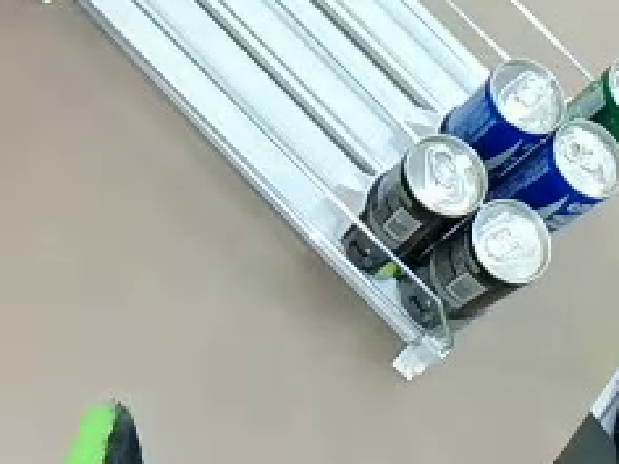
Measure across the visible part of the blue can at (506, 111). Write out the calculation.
Real span ≈ 4.9 cm
Opposite edges: (482, 86), (538, 145)
Apparent span = √((538 - 482)² + (145 - 86)²) = 81 px
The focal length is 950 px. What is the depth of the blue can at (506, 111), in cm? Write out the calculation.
Distance from the camera = focal length · real span / apparent span = 950 · 4.9 / 81 = 57.5 cm
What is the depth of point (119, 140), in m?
0.62
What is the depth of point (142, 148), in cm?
62.7
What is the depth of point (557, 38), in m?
0.79
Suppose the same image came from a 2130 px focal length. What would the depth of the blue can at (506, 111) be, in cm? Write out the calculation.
Distance from the camera = focal length · real span / apparent span = 2130 · 4.9 / 81 = 128.9 cm
